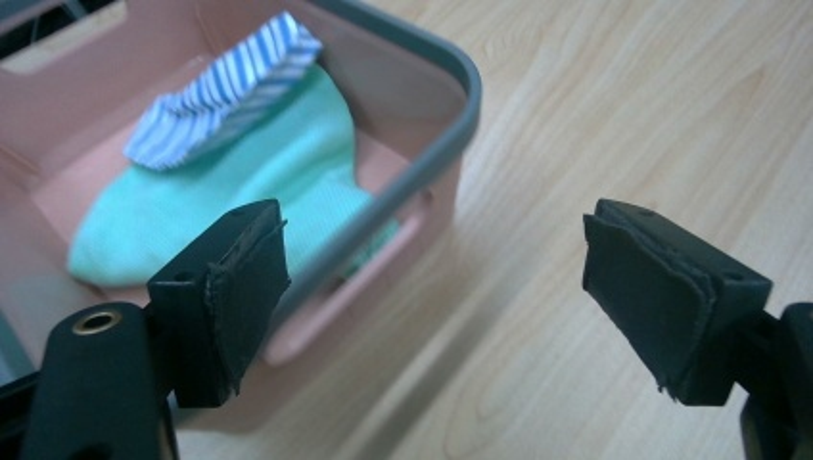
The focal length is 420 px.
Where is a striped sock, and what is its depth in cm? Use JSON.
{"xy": [219, 91], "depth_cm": 23.5}
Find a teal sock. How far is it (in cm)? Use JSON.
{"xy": [269, 181], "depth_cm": 21.8}
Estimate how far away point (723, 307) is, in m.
0.067
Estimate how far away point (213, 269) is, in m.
0.073
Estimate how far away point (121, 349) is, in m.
0.062
